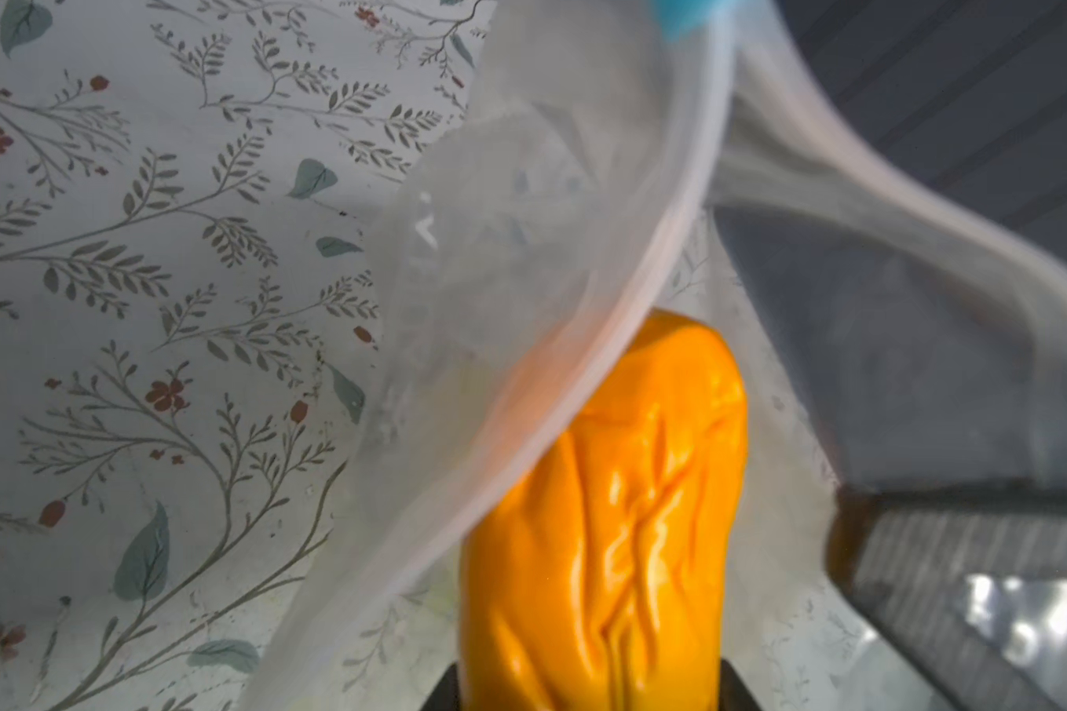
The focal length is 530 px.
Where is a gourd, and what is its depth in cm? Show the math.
Position in the image: (607, 538)
Endpoints: (461, 577), (723, 598)
Apparent span = √((723 - 461)² + (598 - 577)²) = 263 px
Real span ≈ 3.4 cm
Distance from the camera = focal length × real span / apparent span = 530 × 3.4 / 263 = 6.9 cm
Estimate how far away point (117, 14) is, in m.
0.25
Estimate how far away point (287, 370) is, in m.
0.24
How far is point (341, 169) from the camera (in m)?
0.30
